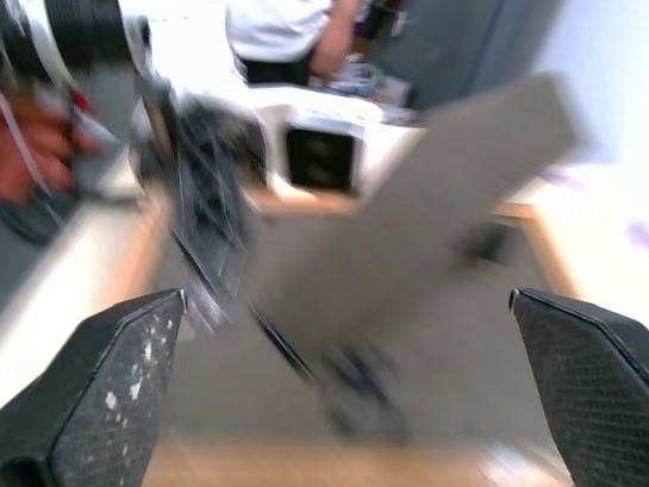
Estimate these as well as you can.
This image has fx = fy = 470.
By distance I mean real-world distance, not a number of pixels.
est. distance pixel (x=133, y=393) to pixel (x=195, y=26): 23.5 cm
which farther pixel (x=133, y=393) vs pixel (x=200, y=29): Pixel (x=200, y=29)
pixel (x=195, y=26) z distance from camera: 25.5 cm
